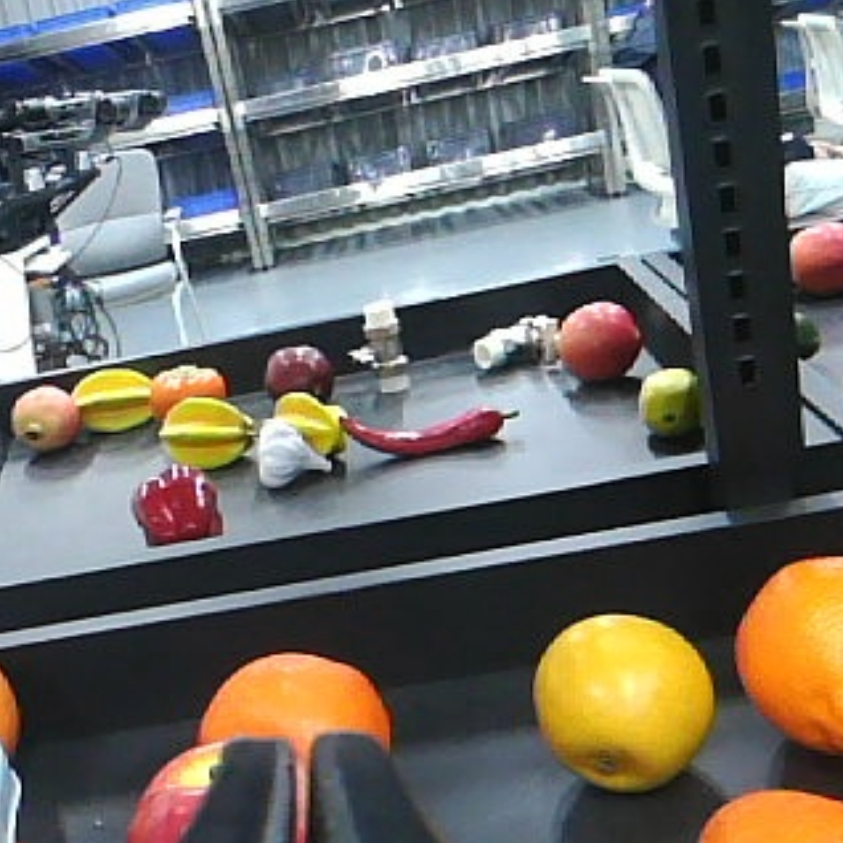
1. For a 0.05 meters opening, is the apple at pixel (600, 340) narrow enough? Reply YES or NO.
NO
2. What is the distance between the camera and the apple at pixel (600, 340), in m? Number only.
1.27
